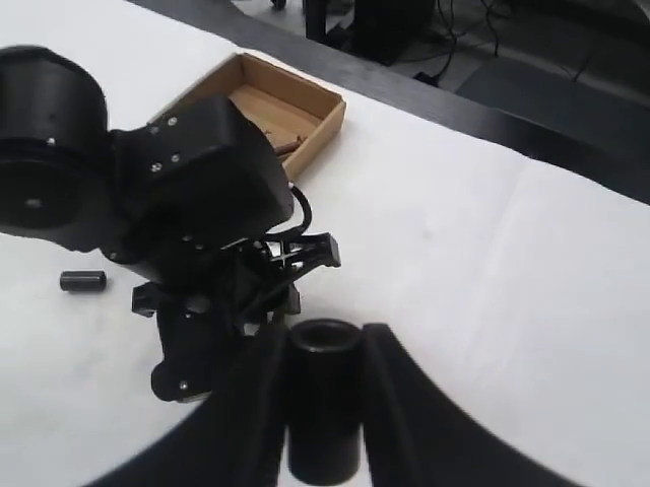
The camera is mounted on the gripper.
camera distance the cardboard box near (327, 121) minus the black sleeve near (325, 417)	43cm.
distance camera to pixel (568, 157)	57cm.
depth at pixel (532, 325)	45cm.
